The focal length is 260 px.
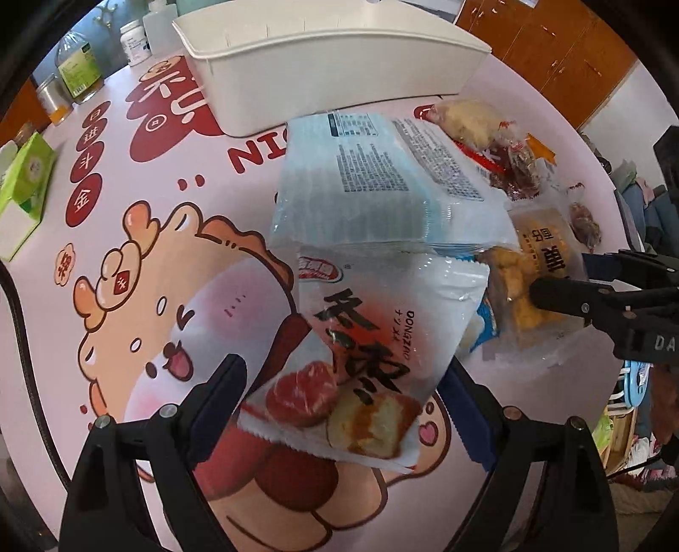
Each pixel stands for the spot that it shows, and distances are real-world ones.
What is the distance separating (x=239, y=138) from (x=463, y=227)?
18.1 centimetres

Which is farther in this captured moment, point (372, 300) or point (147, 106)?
point (147, 106)

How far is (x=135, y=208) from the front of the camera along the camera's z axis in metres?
0.150

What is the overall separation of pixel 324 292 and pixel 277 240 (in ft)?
0.097

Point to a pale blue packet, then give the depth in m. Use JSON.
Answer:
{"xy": [374, 187], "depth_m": 0.110}

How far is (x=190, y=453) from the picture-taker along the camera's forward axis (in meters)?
0.057

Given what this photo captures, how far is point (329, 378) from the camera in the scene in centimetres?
9.8

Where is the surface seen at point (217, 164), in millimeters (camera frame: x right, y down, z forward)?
(-91, -93, 167)

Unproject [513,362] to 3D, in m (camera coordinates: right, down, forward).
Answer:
(0.125, 0.053, 0.150)

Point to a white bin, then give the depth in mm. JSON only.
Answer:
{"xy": [323, 64], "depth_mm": 137}

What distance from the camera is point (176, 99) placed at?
191 mm

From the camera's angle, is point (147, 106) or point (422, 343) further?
point (147, 106)

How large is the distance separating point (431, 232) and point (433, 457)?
13.1 centimetres

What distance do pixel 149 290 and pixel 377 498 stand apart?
191 millimetres

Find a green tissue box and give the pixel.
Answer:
[26,191]

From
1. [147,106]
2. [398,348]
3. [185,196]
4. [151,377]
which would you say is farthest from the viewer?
[147,106]

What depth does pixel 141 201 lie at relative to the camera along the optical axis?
152 mm

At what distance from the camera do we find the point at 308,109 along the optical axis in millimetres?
180

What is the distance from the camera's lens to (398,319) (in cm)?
10.2

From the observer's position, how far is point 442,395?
99 millimetres
